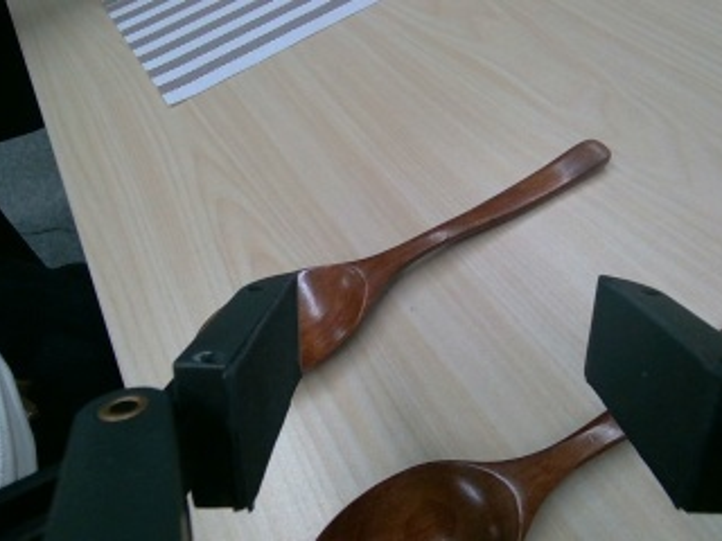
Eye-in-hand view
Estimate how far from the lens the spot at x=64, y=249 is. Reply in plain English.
It's about 121.3 cm away.
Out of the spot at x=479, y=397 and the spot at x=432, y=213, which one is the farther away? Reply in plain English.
The spot at x=432, y=213, by depth.
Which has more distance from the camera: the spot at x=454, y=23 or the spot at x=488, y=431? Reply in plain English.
The more distant is the spot at x=454, y=23.
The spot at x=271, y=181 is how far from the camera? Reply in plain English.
Roughly 24.5 cm from the viewpoint.
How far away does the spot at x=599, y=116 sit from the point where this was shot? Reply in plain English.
22.3 cm.
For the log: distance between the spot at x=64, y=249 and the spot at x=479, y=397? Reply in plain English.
About 128.8 cm apart.
